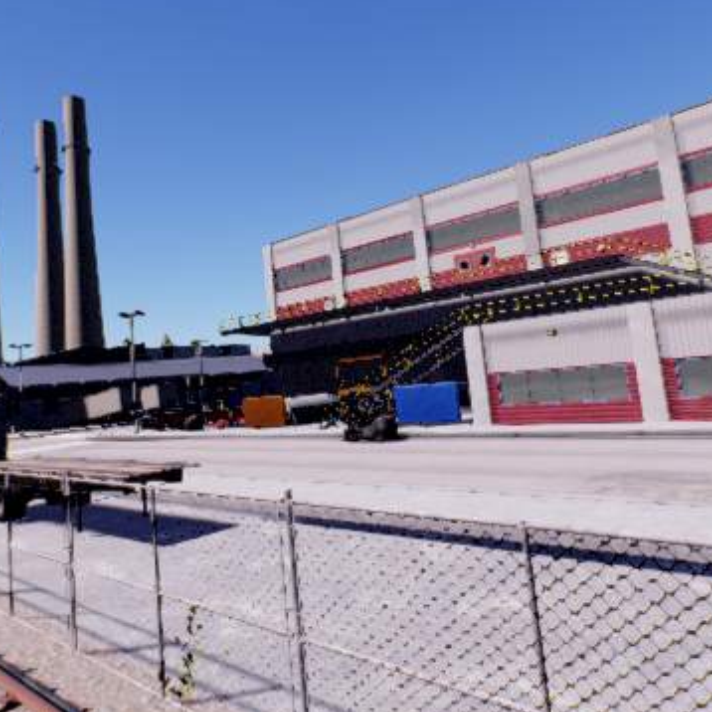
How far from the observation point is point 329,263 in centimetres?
4998

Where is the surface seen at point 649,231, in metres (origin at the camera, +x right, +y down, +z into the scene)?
(15.56, -6.79, 34.25)

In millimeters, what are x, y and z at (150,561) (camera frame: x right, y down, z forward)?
(-4266, 4163, 13380)

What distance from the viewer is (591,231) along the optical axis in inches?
1426

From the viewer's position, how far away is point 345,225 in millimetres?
48510

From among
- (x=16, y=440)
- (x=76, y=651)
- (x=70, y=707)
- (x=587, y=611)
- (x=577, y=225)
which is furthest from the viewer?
(x=16, y=440)

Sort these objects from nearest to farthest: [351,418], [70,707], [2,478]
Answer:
[70,707], [2,478], [351,418]

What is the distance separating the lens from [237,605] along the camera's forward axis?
402 inches

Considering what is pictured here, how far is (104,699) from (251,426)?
1457 inches

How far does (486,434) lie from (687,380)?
820 cm

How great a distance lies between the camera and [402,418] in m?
35.3

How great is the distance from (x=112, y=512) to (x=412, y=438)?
14920 millimetres

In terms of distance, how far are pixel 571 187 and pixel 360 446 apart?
19833mm

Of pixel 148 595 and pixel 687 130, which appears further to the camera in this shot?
pixel 687 130

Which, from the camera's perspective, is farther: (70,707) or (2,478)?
(2,478)

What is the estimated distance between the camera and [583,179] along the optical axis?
36.3m

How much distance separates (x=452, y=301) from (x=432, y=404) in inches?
423

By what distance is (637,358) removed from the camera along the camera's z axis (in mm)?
27162

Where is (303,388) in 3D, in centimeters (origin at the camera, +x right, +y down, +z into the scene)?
(-441, 243, 5232)

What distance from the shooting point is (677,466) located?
17972mm

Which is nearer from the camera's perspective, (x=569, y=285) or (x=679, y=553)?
(x=679, y=553)

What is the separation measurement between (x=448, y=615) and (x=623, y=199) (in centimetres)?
3157

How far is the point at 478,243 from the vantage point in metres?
41.0
